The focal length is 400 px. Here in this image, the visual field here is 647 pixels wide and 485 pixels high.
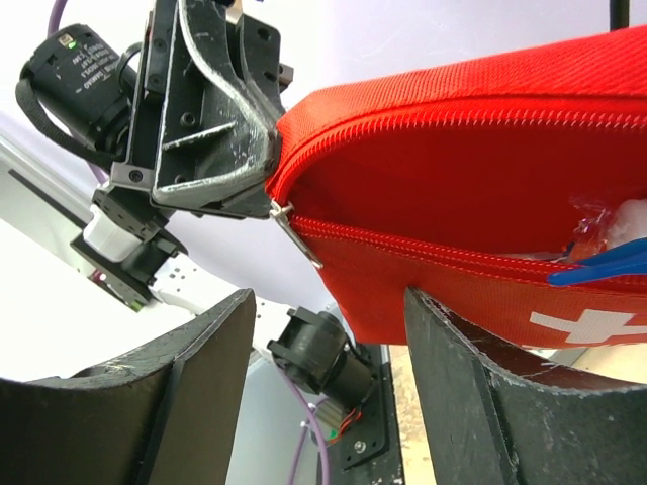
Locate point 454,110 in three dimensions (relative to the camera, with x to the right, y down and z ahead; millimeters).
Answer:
(28, -32, 92)

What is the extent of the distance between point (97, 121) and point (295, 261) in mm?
560

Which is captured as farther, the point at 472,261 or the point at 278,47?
the point at 278,47

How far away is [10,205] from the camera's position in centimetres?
242.7

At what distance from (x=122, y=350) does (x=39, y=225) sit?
3.110ft

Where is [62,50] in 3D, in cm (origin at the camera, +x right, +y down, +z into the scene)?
(-15.6, -11.5, 22.7)

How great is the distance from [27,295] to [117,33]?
2.34 metres

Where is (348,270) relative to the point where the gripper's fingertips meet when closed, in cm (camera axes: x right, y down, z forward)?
(0.7, -1.1, -1.4)

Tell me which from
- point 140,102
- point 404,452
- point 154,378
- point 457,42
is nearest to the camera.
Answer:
point 154,378

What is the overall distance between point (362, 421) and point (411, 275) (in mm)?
419

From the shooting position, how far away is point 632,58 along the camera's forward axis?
0.261 ft

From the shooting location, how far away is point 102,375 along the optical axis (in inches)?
2.65

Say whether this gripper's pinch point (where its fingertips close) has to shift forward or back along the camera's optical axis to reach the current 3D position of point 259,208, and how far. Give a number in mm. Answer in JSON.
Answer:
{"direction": "forward", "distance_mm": 33}

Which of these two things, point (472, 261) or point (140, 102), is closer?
point (472, 261)

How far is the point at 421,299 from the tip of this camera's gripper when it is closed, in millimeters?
38

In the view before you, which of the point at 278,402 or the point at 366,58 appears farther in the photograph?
the point at 278,402

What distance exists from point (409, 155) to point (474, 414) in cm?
6.3

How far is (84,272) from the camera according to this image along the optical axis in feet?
8.50

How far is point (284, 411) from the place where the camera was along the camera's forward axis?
25.81 inches

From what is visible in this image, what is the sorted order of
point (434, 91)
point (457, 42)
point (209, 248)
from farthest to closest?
1. point (209, 248)
2. point (457, 42)
3. point (434, 91)

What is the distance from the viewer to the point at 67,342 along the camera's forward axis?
2.29 meters

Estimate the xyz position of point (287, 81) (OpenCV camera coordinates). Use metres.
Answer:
(-0.025, -0.096, 0.227)

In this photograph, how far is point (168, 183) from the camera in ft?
0.57

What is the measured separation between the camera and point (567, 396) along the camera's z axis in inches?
1.82

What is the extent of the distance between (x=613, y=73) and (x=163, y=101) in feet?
0.58

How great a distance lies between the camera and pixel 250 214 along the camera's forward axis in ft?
0.64

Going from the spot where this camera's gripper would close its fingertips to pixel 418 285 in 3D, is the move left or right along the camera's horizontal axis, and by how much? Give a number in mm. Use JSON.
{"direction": "right", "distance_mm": 31}
